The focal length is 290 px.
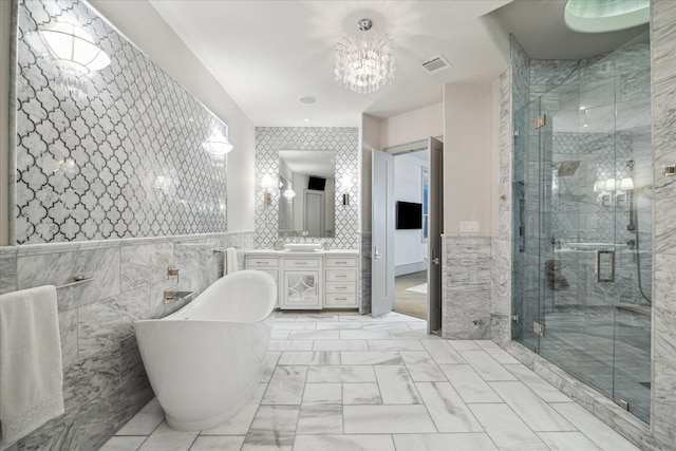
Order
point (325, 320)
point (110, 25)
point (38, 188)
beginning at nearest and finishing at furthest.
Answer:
1. point (38, 188)
2. point (110, 25)
3. point (325, 320)

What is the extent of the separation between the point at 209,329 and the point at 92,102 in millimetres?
1422

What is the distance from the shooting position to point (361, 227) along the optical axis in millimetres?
4254

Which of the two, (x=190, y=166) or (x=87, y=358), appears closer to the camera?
(x=87, y=358)

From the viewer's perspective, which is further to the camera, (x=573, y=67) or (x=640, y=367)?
(x=573, y=67)

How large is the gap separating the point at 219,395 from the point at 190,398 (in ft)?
0.51

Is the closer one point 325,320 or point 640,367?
point 640,367

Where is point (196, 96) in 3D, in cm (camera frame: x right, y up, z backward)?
(-132, 121, -276)

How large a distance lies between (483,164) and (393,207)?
4.54 feet

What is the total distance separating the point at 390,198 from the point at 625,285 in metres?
2.67

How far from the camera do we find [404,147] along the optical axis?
14.0 feet

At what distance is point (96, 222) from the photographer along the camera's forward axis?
5.46 feet

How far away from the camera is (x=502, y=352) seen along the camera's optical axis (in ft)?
9.81

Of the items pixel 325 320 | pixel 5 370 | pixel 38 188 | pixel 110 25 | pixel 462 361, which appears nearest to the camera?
pixel 5 370

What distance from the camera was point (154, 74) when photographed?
2.14 meters

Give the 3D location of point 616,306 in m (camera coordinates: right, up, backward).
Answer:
(2.19, -0.64, -2.31)

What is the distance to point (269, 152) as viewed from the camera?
4.79 m

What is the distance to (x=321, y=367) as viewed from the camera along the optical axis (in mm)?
2660

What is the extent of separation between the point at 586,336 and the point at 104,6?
166 inches

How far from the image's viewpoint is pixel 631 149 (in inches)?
85.0

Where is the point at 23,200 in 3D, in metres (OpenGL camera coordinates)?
(-1.37, 0.11, -1.29)

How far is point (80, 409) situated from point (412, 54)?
3501mm

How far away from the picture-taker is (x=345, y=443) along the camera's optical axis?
1.71 meters
